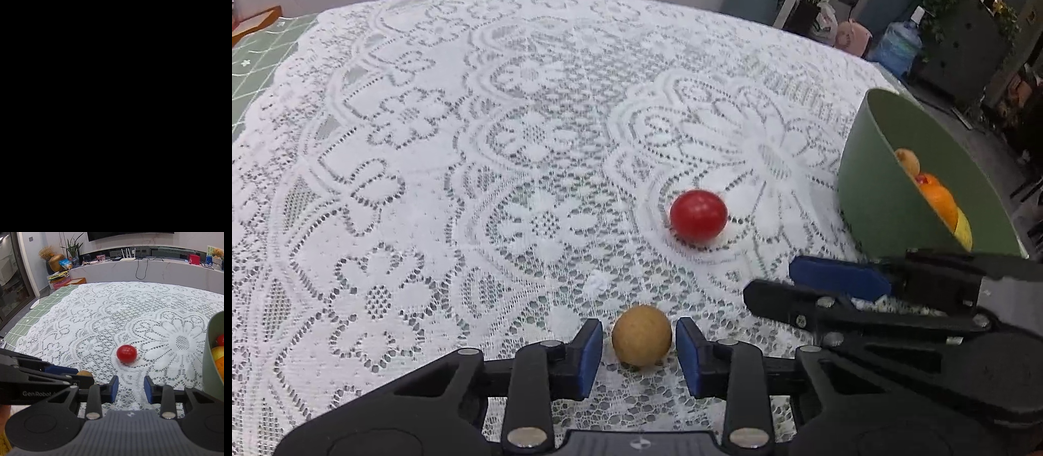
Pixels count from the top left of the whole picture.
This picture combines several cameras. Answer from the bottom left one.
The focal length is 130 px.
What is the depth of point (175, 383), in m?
0.18
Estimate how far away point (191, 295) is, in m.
0.37
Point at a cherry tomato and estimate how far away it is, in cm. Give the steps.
Pixel: (127, 353)
Edge pixels: (116, 351), (136, 357)
Apparent size = √((136 − 116)² + (357 − 351)²) = 21 px
Real size ≈ 3.4 cm
Distance from the camera = focal length × real size ÷ apparent size = 130 × 3.4 ÷ 21 = 21.0 cm
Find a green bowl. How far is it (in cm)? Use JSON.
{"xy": [208, 362], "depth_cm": 11.8}
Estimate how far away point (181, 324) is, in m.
0.27
